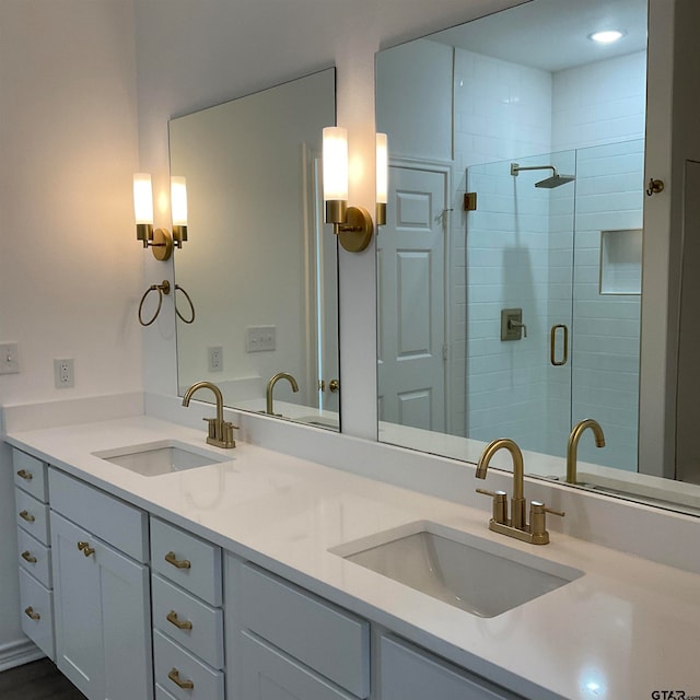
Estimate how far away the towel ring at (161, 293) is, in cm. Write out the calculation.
Opposite edges: (165, 280), (142, 326)
Actual size ≈ 20.8 cm
Size in the image = √((165 − 142)² + (326 − 280)²) = 51 px
Focal length ≈ 770 px
Depth = focal length × actual size / size in the image = 770 × 20.8 / 51 = 314.0 cm
